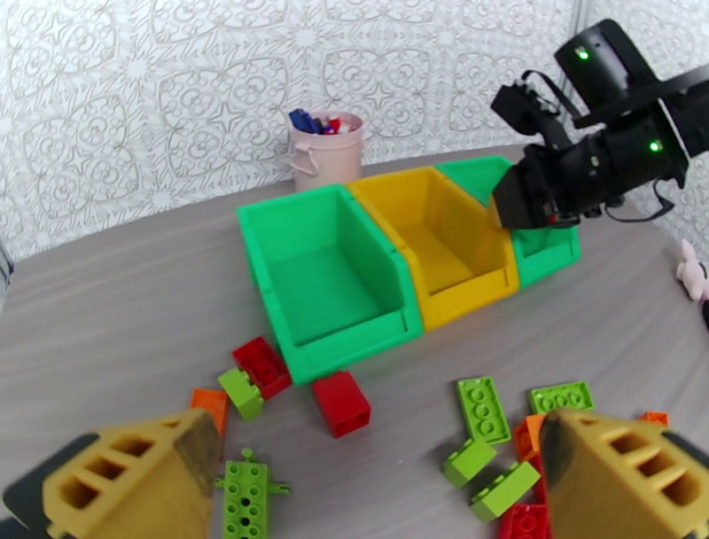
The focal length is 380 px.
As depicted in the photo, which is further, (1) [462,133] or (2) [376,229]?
(1) [462,133]

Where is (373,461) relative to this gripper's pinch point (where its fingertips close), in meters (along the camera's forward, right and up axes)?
(0.166, -0.001, -0.110)

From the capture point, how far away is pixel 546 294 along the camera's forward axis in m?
0.400

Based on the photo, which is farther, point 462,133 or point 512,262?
point 462,133

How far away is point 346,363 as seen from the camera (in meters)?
0.290

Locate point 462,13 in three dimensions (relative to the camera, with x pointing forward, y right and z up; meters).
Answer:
(0.513, 0.155, 0.417)

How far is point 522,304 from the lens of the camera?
388mm

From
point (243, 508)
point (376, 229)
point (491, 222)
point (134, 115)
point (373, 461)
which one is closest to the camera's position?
point (243, 508)

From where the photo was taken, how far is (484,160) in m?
0.481

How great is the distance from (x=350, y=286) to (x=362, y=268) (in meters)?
0.024

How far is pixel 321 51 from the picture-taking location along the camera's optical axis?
1.547 feet

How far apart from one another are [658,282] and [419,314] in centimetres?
40.9

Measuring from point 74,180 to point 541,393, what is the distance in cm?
65.2

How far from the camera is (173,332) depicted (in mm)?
330

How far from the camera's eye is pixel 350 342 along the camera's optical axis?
0.291 m

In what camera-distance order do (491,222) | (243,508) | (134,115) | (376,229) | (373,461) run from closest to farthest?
(243,508), (373,461), (376,229), (491,222), (134,115)

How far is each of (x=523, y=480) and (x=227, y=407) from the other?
9.53 inches

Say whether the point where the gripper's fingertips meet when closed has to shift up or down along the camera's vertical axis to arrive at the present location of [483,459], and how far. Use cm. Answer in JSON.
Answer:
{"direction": "down", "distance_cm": 9.8}

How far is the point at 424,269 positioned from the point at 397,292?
10.8cm

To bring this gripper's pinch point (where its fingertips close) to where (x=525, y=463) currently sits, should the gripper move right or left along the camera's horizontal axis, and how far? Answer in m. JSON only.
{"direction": "right", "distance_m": 0.112}

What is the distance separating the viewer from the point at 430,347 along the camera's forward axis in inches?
13.45

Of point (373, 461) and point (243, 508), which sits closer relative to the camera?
point (243, 508)

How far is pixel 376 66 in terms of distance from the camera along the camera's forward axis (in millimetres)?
523

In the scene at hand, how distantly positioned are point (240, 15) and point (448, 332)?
1.533 feet

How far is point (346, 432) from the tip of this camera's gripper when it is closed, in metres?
0.203

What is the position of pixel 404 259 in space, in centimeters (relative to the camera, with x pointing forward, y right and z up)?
(31.1, 2.8, -0.1)

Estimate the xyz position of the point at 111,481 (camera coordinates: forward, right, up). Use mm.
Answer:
(45, -50, -43)
